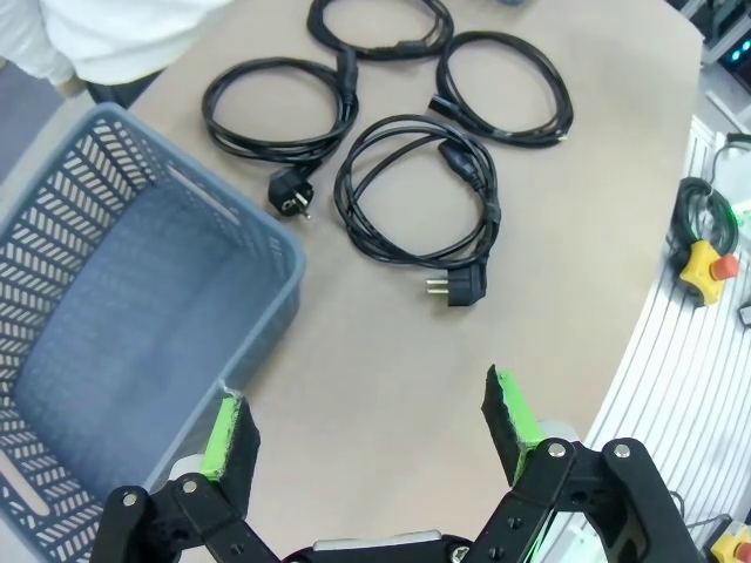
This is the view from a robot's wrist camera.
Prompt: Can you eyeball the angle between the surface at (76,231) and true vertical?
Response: approx. 2 degrees

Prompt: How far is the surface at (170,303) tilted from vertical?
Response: approx. 89 degrees

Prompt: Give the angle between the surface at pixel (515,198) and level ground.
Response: approx. 0 degrees

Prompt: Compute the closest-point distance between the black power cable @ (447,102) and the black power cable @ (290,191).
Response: approx. 7.5cm

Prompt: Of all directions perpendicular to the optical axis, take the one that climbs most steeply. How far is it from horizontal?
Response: approx. 14 degrees

